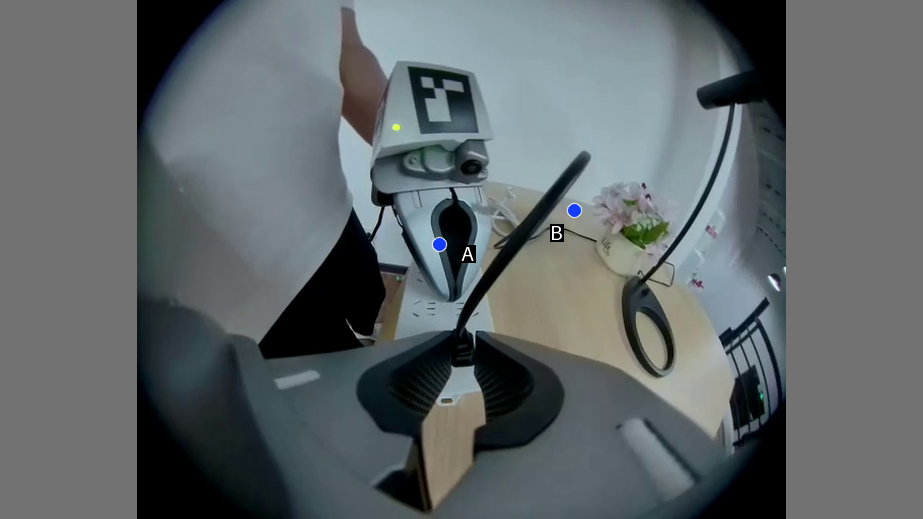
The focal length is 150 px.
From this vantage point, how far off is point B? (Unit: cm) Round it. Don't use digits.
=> fifty-four centimetres
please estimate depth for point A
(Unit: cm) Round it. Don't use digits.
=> thirteen centimetres
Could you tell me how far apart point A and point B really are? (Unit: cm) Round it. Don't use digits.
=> sixty-six centimetres
